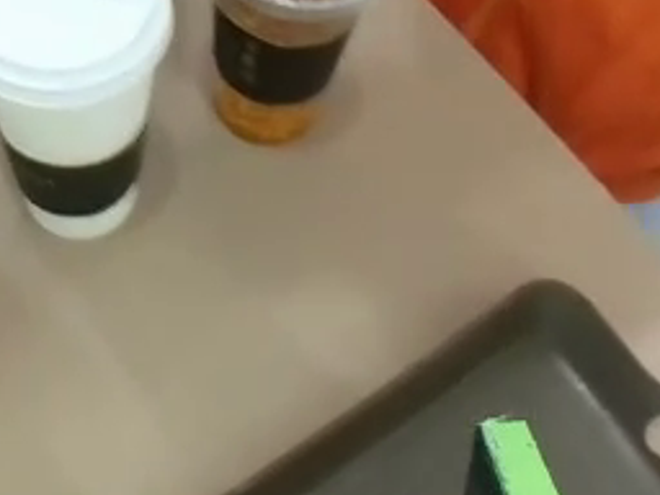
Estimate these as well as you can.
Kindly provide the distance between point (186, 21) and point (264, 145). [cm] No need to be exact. 10 centimeters
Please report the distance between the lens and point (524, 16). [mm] 638 millimeters
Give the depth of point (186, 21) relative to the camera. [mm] 564 millimeters
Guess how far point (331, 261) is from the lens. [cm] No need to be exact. 51 centimeters
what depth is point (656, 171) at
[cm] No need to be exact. 72 centimeters
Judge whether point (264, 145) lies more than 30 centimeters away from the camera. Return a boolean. true
